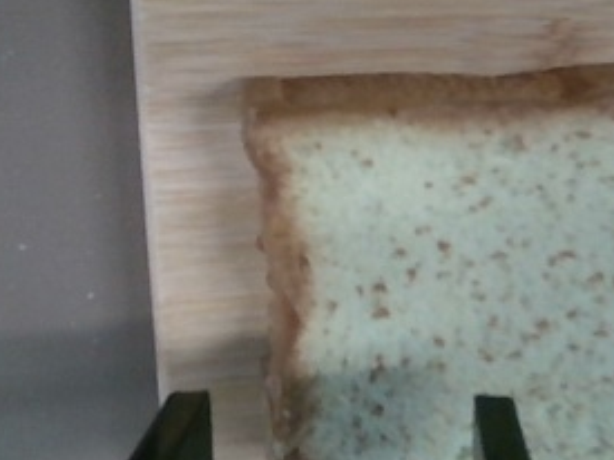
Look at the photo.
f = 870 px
Need depth of pixel (260, 215) from the camera. Reply in plain English.
Pixel (260, 215) sits about 6.9 inches away.
If you measured straight from pixel (179, 380) to pixel (425, 447) with a ruler, what would you get? Reply in plain English.
Around 2.1 inches, point to point.
Between pixel (81, 32) and pixel (458, 141), what's the distance? Reply in plain English.
3.0 inches or so.
What distance is pixel (458, 141) from the camera at? Reply in plain English.
Around 5.9 inches.
Pixel (179, 380) or pixel (358, 293), which one's closer? Reply in plain English.
Pixel (358, 293) is closer to the camera.
Say the depth of pixel (88, 72). Reply in plain English.
Pixel (88, 72) sits about 6.8 inches away.
Depth of pixel (81, 32) from the viewer? Reply in plain English.
6.6 inches from the camera.
Say the depth of pixel (425, 447). Reply in plain English.
I'd say 7.0 inches.
